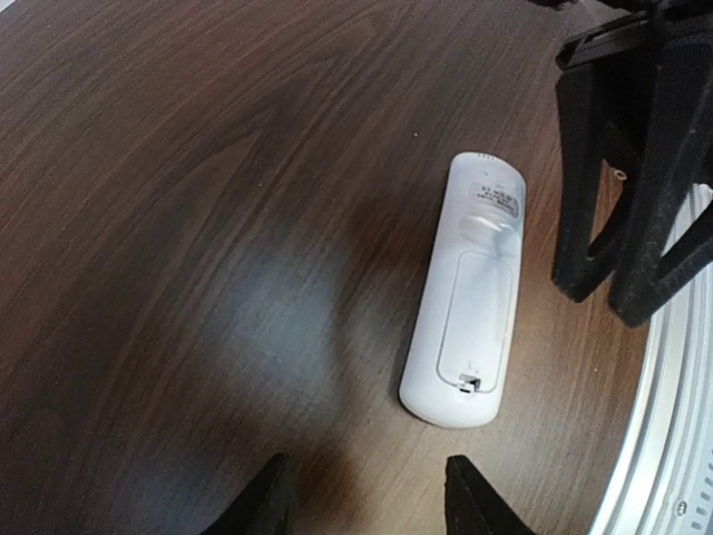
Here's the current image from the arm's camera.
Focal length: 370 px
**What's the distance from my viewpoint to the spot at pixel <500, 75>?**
24.9 cm

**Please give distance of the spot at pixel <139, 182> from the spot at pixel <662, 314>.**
33.5 cm

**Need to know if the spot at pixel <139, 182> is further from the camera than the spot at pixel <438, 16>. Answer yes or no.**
No

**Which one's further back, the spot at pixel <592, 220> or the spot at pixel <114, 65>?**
The spot at pixel <114, 65>

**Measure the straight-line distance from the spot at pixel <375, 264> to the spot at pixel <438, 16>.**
24.4 cm

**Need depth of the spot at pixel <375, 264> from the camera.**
17.8 cm

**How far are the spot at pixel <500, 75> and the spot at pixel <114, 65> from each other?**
28.9 cm

